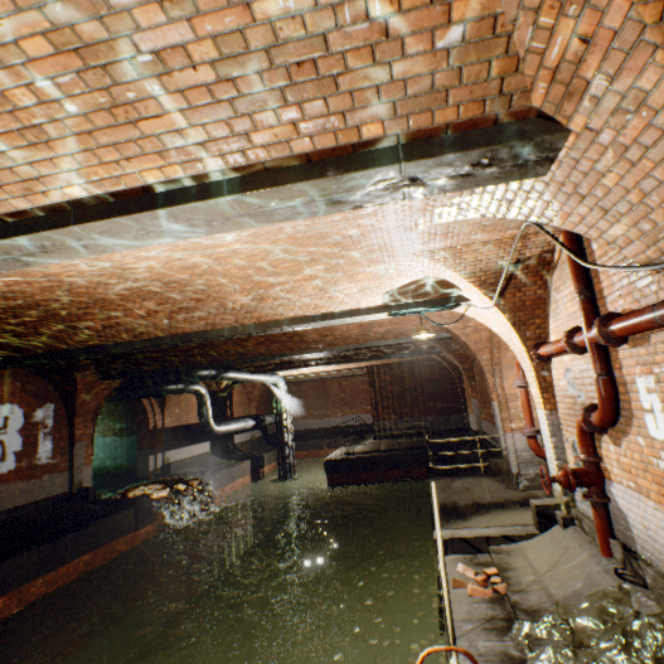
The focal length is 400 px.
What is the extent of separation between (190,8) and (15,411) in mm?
14518

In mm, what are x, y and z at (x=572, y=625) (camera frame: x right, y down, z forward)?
(2603, 3154, 4401)

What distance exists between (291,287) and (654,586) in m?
5.87

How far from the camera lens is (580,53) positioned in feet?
6.32

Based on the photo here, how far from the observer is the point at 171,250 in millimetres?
4588

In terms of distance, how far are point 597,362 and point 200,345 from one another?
10.3 m

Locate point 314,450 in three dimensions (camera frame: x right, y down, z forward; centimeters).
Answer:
(-124, 864, 3022)

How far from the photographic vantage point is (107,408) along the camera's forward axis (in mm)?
19700

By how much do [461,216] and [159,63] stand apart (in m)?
3.14

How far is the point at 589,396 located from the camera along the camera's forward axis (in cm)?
536

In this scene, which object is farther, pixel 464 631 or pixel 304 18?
pixel 464 631

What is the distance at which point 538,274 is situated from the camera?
6.16 m

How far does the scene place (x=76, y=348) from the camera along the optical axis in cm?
890

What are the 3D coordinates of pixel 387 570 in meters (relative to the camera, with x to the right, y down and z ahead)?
(2.46, 10.36, 18.05)

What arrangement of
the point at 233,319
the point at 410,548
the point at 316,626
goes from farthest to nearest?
the point at 410,548
the point at 316,626
the point at 233,319

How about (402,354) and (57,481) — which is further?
(402,354)

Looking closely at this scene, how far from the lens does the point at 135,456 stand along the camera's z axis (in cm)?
1935

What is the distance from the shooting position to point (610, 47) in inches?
71.5

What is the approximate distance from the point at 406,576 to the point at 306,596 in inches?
167

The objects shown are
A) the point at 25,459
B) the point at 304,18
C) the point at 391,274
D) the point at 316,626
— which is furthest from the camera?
the point at 316,626

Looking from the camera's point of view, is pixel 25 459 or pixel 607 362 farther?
pixel 25 459

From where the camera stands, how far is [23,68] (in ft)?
6.91

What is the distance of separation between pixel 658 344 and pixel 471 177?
8.14ft
